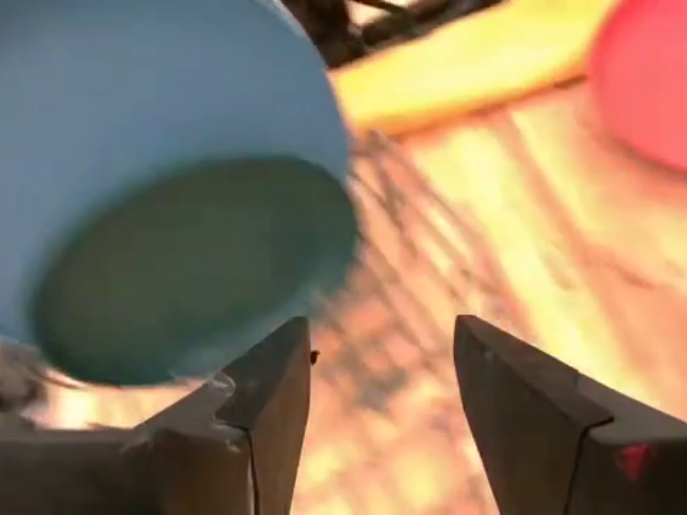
Estimate the distance between the camera and the teal plate at pixel <189, 265>.
27.8 cm

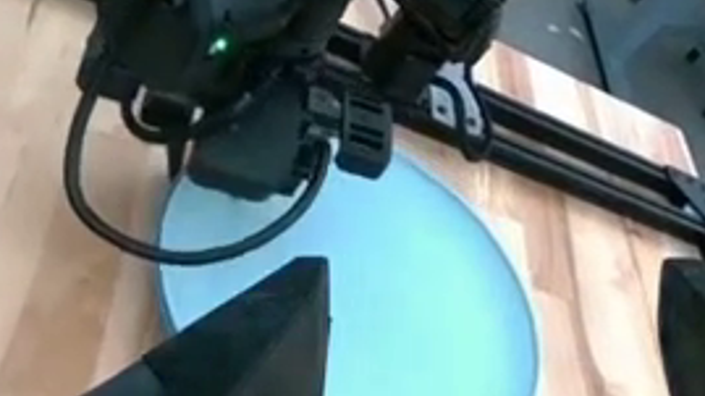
Estimate the distance between the camera and the point at <289, 95>.
45.9 cm

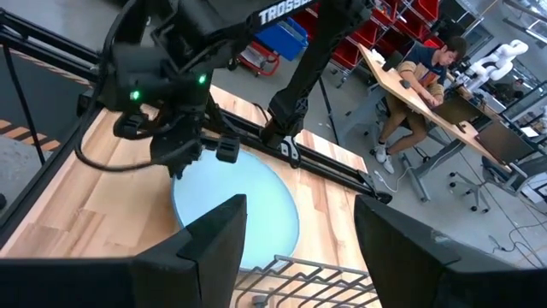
Estimate the distance between the camera and the person at pixel <426, 70>.
260.6 cm

